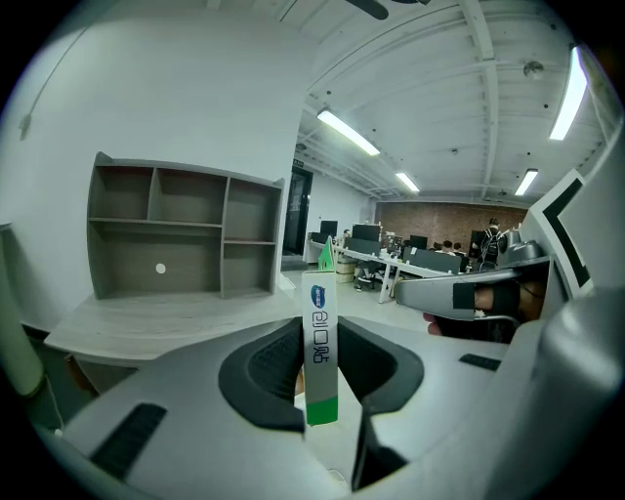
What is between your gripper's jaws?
A slim white and green box.
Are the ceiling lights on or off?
They are on.
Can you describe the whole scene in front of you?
I'm in an office-like room with white walls and a white ceiling with long lights. A desk with an empty grey shelf unit stands on the left, and further back there are desks with monitors and a few people near a brown wall. My gripper is in the foreground with a slim white and green package between its jaws, and part of someone's hand shows on the right.
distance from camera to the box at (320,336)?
approx. 0.098 metres
